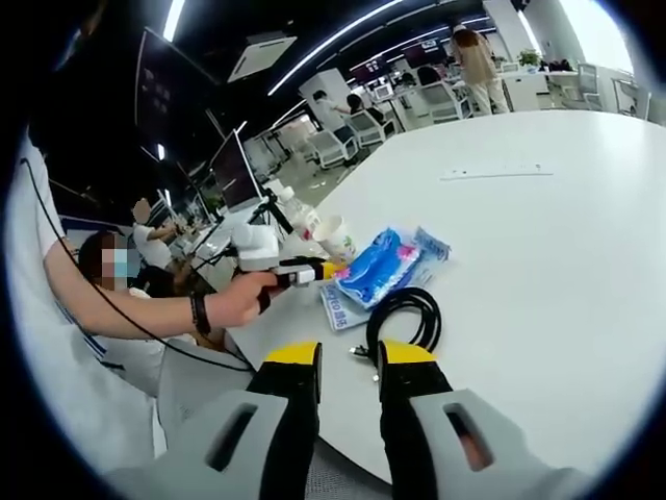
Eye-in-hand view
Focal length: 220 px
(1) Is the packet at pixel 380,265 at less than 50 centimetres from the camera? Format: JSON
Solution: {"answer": true}
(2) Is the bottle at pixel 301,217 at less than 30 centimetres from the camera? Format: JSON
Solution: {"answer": false}
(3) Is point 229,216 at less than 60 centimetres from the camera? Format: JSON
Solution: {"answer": false}
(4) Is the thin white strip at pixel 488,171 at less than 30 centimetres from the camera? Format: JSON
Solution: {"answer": false}
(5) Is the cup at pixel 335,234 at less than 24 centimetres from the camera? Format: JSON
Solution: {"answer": false}
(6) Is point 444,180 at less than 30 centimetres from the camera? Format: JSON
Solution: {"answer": false}
